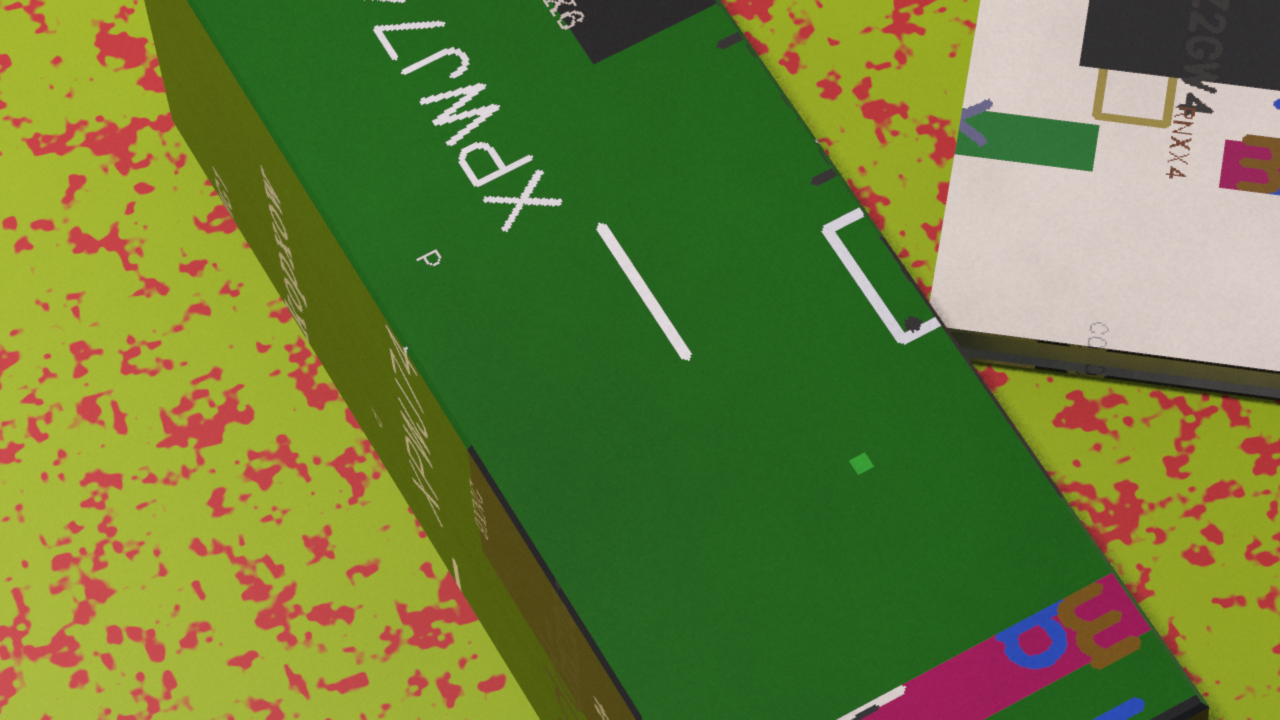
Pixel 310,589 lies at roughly 75.5 centimeters from the camera.
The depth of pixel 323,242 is 71.9 centimeters.
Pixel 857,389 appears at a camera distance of 69.2 centimeters.
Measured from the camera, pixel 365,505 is 76.1 centimeters away.
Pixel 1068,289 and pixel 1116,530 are 3.9 centimeters apart.
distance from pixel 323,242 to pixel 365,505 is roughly 5.8 centimeters
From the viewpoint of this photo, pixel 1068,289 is 76.4 centimeters away.
